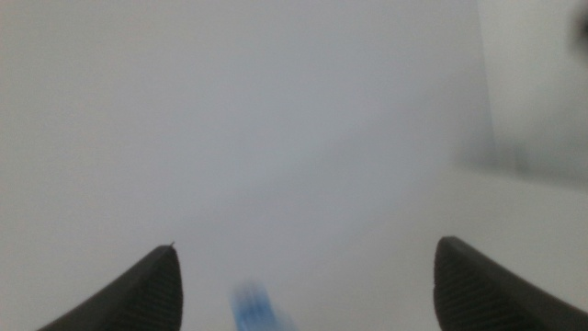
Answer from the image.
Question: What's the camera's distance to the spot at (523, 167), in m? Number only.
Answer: 0.84

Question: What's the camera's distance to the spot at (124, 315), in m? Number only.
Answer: 0.08

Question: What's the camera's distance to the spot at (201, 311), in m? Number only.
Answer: 0.56

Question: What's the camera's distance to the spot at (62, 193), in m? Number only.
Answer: 0.44

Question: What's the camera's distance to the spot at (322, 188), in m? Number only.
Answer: 0.64

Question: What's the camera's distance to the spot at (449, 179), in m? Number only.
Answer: 0.78

